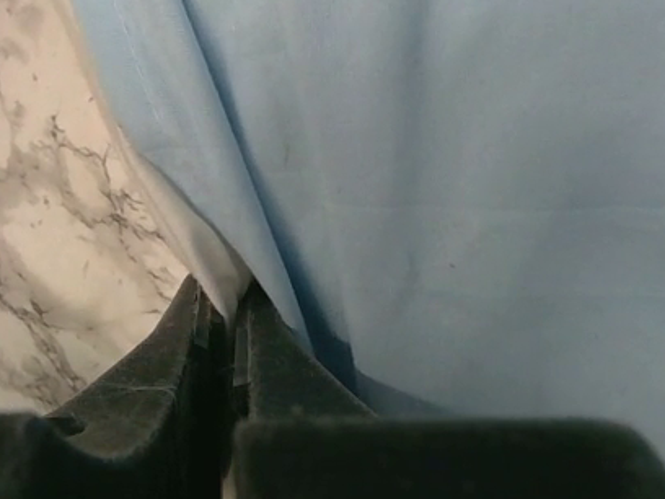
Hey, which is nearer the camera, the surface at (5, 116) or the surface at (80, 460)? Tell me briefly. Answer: Pretty sure it's the surface at (80, 460).
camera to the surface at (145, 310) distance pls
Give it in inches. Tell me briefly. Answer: It's 15.8 inches away.
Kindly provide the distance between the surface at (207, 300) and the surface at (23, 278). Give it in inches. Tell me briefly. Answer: Just about 14.6 inches.
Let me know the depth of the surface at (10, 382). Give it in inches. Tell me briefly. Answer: Estimated at 18.0 inches.
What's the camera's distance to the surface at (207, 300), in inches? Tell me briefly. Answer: Depth: 4.9 inches.
